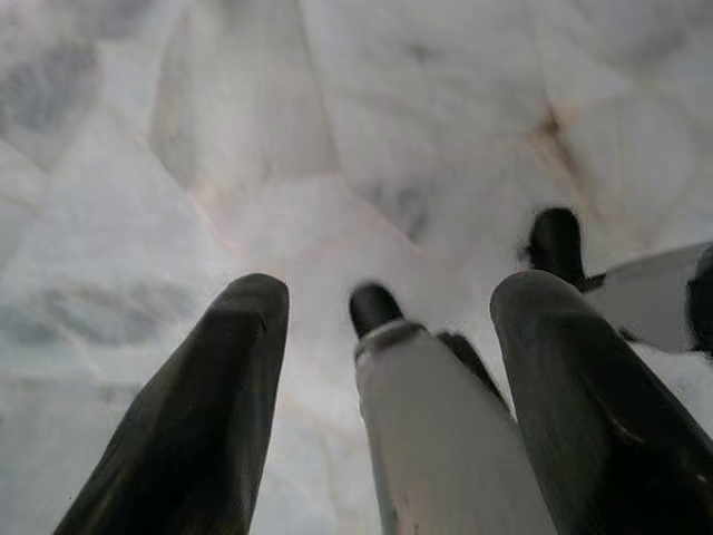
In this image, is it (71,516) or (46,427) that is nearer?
(71,516)

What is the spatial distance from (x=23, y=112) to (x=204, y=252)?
32.2cm

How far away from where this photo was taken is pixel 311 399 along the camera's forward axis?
65.2 centimetres

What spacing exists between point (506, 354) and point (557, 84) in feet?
2.103

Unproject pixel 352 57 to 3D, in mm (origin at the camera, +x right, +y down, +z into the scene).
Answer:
(-16, -282, 619)

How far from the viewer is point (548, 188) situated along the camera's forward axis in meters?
0.640

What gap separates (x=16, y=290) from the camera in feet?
2.107

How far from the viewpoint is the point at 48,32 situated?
625 mm

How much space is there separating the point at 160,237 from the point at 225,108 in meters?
0.203

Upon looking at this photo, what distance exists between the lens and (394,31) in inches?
24.68

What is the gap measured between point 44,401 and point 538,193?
77.9cm

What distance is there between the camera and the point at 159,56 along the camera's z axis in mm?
625

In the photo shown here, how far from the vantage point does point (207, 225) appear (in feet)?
2.086

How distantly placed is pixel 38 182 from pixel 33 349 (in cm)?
24.1

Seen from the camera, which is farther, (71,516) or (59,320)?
(59,320)

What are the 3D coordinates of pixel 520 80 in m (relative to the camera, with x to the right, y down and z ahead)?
(0.218, -0.254, 0.628)

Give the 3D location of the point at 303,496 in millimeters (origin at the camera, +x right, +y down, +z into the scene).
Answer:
(-89, 344, 658)

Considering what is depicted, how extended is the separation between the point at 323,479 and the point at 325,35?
0.630 meters

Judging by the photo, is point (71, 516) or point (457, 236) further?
point (457, 236)

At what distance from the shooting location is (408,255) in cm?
64.6

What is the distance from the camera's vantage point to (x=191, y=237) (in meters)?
0.637
